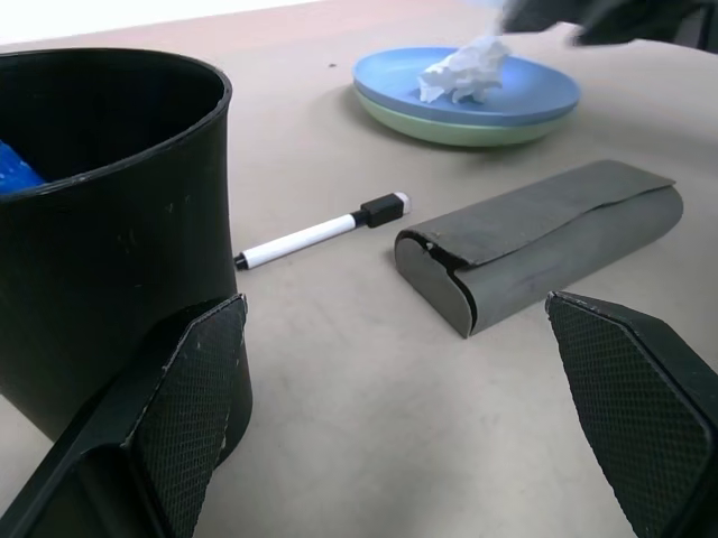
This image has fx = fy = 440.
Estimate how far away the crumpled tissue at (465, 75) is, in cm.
34.0
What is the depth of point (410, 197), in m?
0.263
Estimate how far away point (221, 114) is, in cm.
8.3
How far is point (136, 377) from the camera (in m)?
0.065
